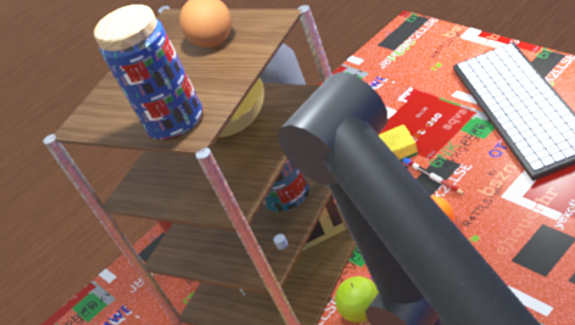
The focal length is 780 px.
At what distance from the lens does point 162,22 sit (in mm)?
1149

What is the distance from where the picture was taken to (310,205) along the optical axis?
1.164m

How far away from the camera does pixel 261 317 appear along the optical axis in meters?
1.208

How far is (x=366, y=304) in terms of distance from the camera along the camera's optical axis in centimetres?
110.8

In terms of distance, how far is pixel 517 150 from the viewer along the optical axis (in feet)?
4.218

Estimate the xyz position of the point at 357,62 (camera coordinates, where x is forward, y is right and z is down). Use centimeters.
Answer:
(163.8, 14.7, -20.9)

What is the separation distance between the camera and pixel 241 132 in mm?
1124

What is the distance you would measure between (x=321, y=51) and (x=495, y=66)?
0.506m

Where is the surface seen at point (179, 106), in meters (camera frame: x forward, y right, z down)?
(0.903, -0.122, -0.063)

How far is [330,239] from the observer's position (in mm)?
1283

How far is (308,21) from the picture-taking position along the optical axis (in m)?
1.062

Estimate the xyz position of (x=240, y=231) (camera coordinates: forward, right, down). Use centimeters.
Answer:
(96.5, -5.8, 8.6)

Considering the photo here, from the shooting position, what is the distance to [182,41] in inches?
42.95
